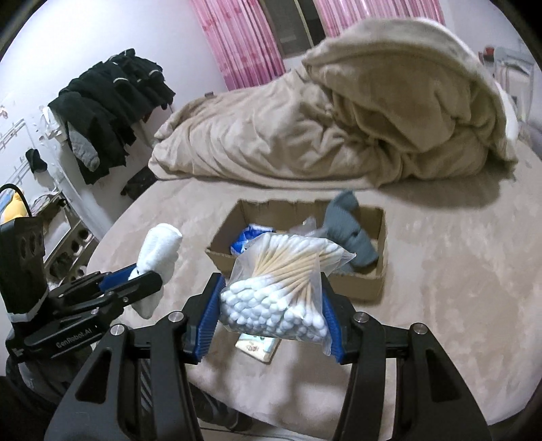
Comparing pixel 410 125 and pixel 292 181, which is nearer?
pixel 410 125

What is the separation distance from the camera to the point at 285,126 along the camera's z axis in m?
0.405

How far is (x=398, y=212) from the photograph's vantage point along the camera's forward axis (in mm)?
337

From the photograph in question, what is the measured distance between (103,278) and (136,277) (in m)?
0.055

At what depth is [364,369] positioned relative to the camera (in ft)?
0.159

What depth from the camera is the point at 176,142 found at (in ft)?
2.204

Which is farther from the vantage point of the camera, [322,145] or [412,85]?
[322,145]

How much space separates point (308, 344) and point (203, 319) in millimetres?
206

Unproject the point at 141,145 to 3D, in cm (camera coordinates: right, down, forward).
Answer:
(-117.0, -71.3, 158.8)

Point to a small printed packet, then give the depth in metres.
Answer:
(257, 345), 0.230 metres

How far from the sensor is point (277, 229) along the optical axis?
385 mm

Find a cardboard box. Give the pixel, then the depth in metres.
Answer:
(369, 285), 0.215 metres

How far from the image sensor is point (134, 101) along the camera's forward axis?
1.206 m

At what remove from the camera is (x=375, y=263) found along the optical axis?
27.2 cm

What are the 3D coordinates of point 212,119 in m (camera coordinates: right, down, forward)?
(-0.185, -0.341, 0.618)

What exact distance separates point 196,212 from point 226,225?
21.9cm

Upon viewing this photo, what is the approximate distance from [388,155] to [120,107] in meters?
1.687

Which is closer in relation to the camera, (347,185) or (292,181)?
(347,185)

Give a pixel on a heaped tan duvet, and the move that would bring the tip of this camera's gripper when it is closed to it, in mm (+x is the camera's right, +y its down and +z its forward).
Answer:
[338, 125], offset (154, -248, 274)

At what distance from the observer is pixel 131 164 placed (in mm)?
1620
